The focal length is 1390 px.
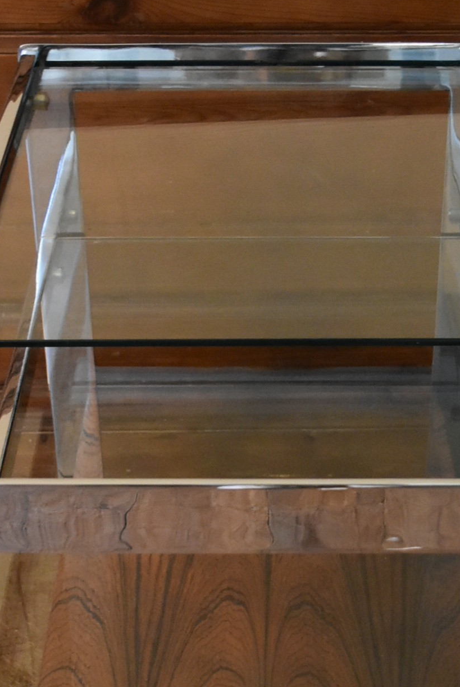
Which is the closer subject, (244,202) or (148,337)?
(148,337)

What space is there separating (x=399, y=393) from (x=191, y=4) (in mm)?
761

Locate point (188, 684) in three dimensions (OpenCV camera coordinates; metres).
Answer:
(-0.03, 0.26, 1.06)

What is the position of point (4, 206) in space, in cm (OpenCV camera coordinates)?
(-19, -11, 120)

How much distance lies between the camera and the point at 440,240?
1.20 meters

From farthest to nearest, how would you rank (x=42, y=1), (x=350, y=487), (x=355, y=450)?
(x=42, y=1), (x=355, y=450), (x=350, y=487)

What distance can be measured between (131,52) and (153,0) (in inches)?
11.4

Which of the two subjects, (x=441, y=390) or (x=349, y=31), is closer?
(x=441, y=390)

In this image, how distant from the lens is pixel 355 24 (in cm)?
173

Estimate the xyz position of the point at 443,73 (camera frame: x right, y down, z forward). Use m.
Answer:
(0.22, -0.27, 1.44)

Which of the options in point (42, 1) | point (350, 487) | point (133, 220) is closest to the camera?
point (350, 487)

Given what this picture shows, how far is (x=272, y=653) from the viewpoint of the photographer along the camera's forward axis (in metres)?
1.10

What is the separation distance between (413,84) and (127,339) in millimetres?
509

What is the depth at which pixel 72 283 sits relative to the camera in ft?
3.70

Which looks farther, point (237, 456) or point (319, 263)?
point (319, 263)

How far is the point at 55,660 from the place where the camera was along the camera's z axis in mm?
1051

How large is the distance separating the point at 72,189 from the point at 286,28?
0.55 metres

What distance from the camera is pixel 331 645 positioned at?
111 cm

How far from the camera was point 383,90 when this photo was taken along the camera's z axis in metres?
1.43

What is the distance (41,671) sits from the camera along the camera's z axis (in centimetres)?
103

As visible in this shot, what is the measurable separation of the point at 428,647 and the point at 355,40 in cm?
85

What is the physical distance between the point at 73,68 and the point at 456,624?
70cm

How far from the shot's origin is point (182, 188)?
4.30 ft
